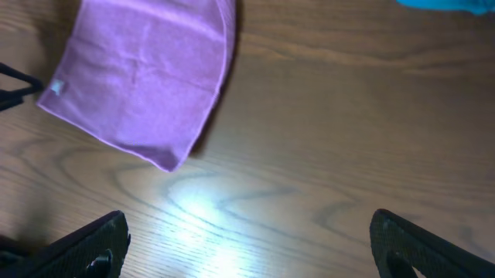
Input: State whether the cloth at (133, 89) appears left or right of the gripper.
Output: Left
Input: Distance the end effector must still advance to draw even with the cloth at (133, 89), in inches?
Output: 12.8 inches
